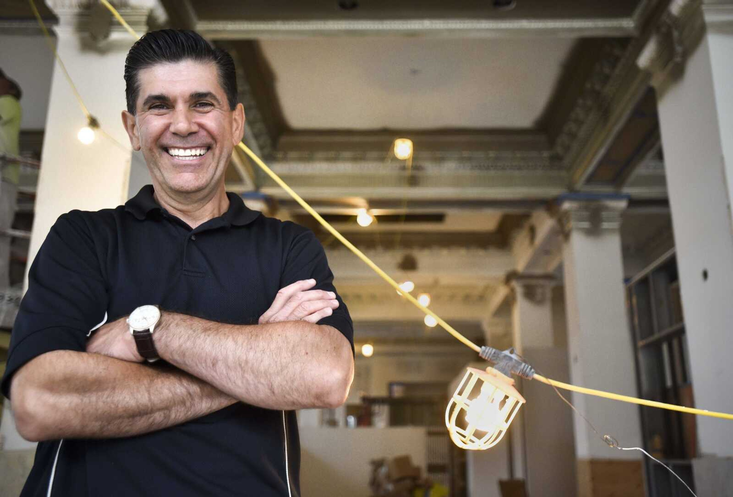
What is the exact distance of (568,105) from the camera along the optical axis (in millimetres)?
6441

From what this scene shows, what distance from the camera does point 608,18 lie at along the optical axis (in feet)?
15.5

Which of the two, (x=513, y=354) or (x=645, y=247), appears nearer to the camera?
(x=513, y=354)

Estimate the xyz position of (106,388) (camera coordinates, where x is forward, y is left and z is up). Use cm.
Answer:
(103, 41, -22)

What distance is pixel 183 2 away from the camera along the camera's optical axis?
14.7 feet

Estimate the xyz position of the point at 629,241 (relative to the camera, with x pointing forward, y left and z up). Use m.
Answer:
(9.67, -3.88, 0.10)

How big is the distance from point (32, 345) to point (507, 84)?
19.1ft

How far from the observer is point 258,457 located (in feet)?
3.45

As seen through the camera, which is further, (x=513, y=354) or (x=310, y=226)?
(x=310, y=226)

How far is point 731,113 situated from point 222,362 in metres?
3.57

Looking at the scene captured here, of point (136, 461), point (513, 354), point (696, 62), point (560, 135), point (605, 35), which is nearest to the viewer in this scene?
point (136, 461)

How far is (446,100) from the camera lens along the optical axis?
6.57m

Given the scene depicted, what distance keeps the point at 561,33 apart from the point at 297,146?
3.40 meters

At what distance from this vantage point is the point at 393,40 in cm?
554

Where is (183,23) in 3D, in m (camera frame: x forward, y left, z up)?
(4.52, 1.27, 1.55)

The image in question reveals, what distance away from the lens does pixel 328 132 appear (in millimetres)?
7285

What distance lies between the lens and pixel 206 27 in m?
4.71

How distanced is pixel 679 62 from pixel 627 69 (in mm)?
1149

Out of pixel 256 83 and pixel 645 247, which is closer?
pixel 256 83

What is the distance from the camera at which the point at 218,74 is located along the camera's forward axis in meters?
1.34

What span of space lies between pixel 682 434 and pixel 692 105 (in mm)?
2869

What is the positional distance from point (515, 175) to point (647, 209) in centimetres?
159

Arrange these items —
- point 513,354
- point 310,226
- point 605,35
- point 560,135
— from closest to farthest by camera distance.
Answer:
1. point 513,354
2. point 605,35
3. point 560,135
4. point 310,226
